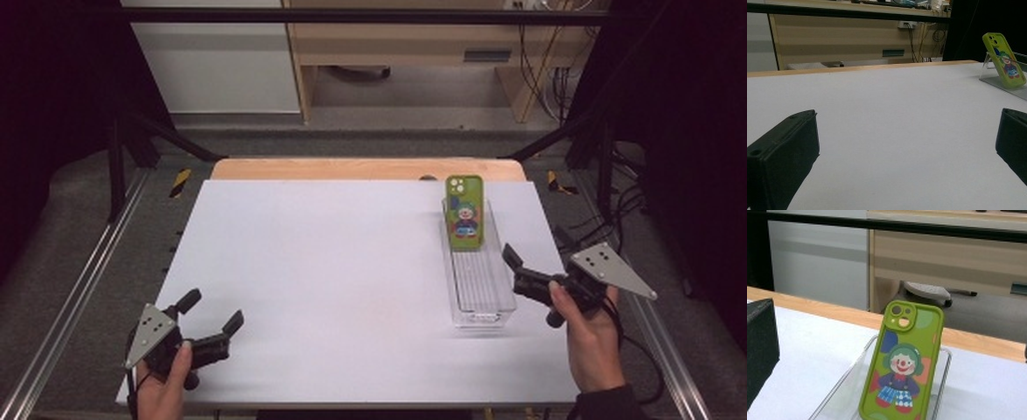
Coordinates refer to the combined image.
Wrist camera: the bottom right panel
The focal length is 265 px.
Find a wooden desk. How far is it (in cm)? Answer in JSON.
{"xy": [987, 261], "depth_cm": 137.3}
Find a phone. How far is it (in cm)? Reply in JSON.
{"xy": [900, 380], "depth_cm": 30.9}
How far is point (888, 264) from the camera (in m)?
1.609
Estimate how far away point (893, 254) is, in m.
1.570
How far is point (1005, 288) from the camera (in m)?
1.391
